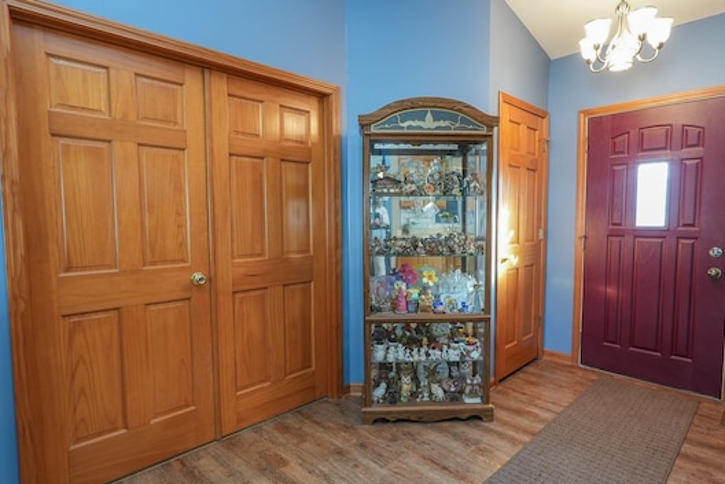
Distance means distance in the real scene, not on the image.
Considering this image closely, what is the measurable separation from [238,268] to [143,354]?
2.02ft

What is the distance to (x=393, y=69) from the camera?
8.68 feet

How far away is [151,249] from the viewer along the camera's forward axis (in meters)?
2.02

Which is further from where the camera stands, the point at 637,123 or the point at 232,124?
the point at 637,123

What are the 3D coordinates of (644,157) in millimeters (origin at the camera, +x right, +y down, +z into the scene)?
(2114, -631, 2855)

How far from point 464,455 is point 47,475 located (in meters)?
1.93

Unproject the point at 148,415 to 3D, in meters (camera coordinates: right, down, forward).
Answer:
(-1.07, 0.87, 2.05)

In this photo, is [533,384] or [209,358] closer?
[209,358]

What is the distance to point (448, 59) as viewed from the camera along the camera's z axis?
2651mm

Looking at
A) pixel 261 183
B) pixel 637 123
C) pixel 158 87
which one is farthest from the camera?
pixel 637 123

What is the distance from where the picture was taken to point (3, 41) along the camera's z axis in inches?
61.3

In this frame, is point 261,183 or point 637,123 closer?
point 261,183

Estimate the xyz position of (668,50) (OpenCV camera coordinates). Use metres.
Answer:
(2.19, -1.37, 2.73)

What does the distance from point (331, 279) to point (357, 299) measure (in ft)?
0.77

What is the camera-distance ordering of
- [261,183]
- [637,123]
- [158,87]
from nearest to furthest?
[158,87]
[261,183]
[637,123]

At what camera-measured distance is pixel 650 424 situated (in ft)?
7.68

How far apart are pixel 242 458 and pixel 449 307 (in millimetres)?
1442

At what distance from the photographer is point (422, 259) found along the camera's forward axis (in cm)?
258

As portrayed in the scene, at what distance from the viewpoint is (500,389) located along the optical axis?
2.86m

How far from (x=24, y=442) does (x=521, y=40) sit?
3712 millimetres

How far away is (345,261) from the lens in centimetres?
272

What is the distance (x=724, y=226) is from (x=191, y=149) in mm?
3376

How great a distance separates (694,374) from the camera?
271cm
